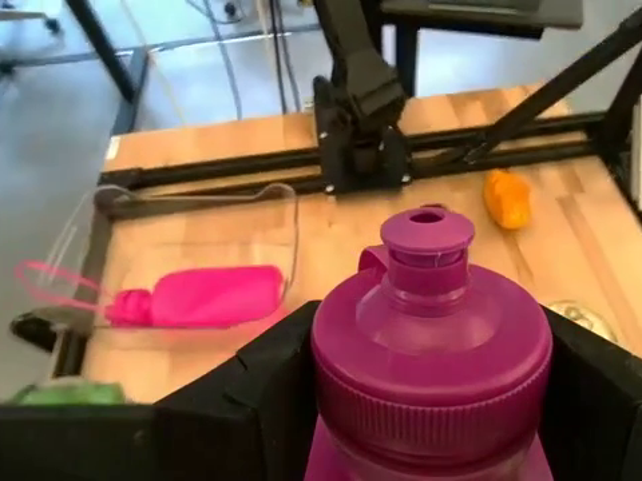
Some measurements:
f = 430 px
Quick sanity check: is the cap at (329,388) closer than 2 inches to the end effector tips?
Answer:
Yep.
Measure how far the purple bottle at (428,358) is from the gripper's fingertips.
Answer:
2.0 centimetres.
